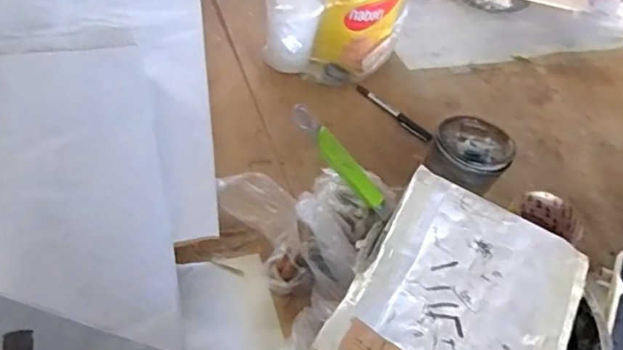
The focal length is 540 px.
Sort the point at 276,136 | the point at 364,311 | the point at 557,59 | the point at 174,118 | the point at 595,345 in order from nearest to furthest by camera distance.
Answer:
the point at 364,311 < the point at 595,345 < the point at 174,118 < the point at 276,136 < the point at 557,59

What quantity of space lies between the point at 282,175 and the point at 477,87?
37.5cm

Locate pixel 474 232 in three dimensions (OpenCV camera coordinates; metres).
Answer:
(0.161, 0.056, 0.577)

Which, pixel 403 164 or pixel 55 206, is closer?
pixel 55 206

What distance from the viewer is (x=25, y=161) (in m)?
0.53

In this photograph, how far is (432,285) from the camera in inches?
20.74

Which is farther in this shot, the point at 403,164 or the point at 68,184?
the point at 403,164

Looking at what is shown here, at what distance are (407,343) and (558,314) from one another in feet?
0.48

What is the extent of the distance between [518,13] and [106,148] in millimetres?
817

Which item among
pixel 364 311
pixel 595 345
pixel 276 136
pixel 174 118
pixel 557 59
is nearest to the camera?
pixel 364 311

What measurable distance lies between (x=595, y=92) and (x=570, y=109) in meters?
0.09

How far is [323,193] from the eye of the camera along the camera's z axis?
2.060ft

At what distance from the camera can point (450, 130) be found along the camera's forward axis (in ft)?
2.11

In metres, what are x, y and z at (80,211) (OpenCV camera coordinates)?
(-0.231, 0.037, 0.524)

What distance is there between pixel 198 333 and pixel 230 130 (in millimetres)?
283

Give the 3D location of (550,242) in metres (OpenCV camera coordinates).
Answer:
(0.236, 0.065, 0.587)

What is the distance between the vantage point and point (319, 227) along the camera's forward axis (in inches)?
21.60

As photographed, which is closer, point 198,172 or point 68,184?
point 68,184

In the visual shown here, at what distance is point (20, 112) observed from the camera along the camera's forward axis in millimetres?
560

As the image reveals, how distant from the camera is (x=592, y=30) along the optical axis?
1053 millimetres

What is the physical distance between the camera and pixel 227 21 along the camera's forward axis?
2.781ft

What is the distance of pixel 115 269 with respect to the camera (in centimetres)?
51.4

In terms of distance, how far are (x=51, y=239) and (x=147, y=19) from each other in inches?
13.76
